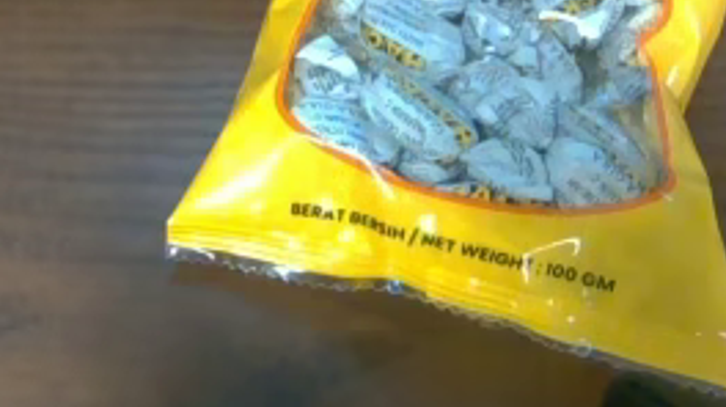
Prompt: Quick one: depth of pixel (42, 37)? Roughly is fine.
Response: 0.22 meters.

Prompt: Find the distance between pixel (669, 339) and the camera. Roughly is fine.
Response: 0.19 meters.

Prompt: How far is pixel (631, 328) from me, looking through this camera? Roughly is fine.
Response: 0.19 meters.

Prompt: Is it the case that pixel (42, 56) is closer to the camera than pixel (479, 281)? Answer yes or no.
Response: No.

Prompt: what depth is pixel (548, 298) at
Roughly is fine.
Response: 0.18 meters.

